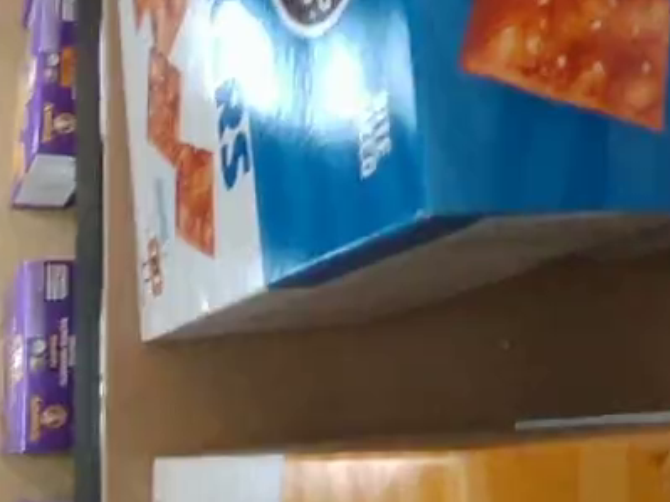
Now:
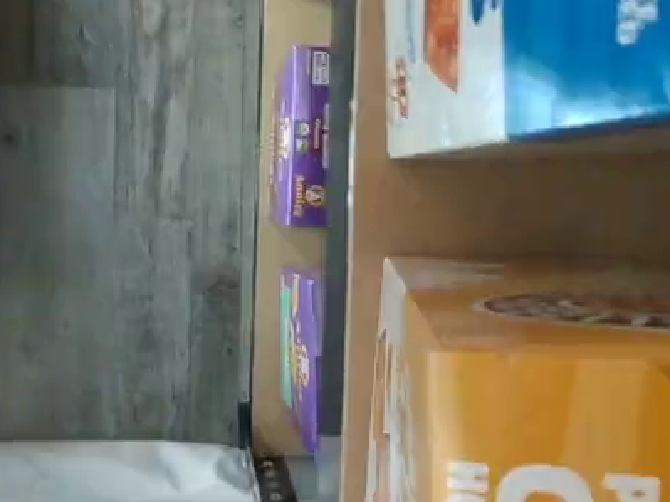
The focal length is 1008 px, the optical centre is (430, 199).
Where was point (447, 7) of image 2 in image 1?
[199, 179]
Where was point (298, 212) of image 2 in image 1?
[34, 437]
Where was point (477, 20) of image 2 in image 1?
[230, 186]
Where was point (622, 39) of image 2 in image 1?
[365, 173]
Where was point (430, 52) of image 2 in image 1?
[184, 225]
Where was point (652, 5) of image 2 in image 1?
[387, 138]
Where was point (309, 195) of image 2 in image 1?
[46, 417]
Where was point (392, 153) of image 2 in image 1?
[146, 336]
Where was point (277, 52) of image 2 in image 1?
[6, 273]
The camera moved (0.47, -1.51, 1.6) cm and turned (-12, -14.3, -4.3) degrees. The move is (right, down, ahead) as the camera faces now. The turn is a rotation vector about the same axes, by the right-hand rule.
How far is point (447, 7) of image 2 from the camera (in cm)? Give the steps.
Match in image 1: (199, 179)
Lens distortion: small
Without the rotation = (199, 179) rotated by (12, 14.3, 4.3) degrees = (463, -42)
Disparity in y = -42 - 7 = -49 px
Pixels from centre = -42 - 199 = -241 px
Depth = (focal length * move down - pixels from centre * move ahead) / disparity = (1008 * (-1.51) - (-241) * 1.6) / (-49) = (-1522.08 - (-385.6)) / (-49) = -1136.48 / (-49) = 23.2 cm
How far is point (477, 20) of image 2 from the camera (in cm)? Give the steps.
Match in image 1: (230, 186)
Lens distortion: small
Without the rotation = (230, 186) rotated by (12, 14.3, 4.3) degrees = (493, -33)
Disparity in y = -33 - 20 = -53 px
Pixels from centre = -33 - 199 = -232 px
Depth = (focal length * move down - pixels from centre * move ahead) / disparity = (1008 * (-1.51) - (-232) * 1.6) / (-53) = (-1522.08 - (-371.2)) / (-53) = -1150.88 / (-53) = 21.7 cm
